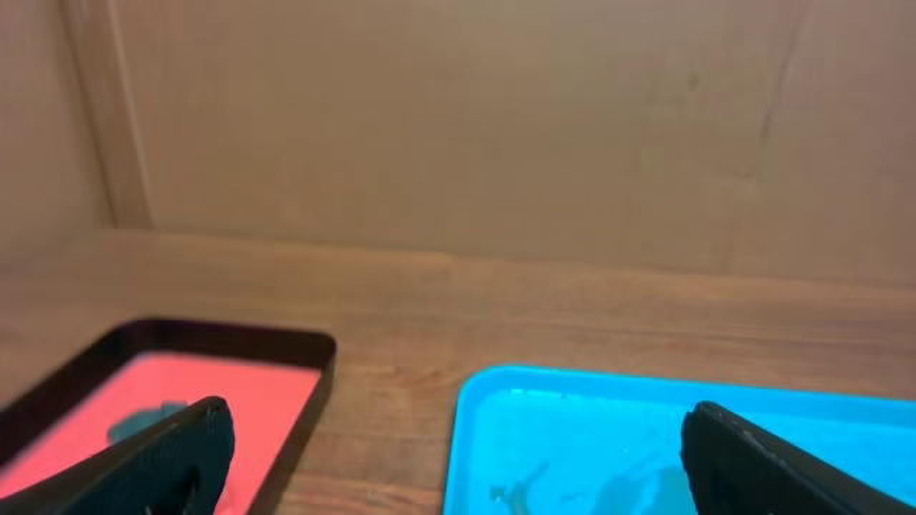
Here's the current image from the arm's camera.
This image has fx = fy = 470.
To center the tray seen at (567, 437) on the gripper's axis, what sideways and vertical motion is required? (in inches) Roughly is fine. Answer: Right 3 inches / down 8 inches.
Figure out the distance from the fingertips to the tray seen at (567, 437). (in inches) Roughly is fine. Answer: ~11 inches.
